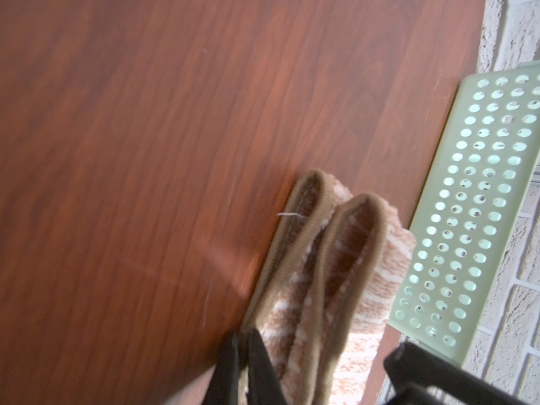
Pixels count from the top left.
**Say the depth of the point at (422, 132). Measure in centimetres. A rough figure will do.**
Approx. 24 cm

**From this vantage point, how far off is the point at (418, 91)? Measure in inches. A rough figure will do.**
Approx. 8 in

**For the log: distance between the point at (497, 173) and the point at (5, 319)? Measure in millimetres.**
Approx. 371 mm

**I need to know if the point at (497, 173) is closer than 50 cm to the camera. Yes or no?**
Yes

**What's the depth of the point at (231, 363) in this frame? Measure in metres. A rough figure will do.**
Approx. 0.07 m

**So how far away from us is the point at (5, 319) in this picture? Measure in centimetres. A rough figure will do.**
Approx. 4 cm

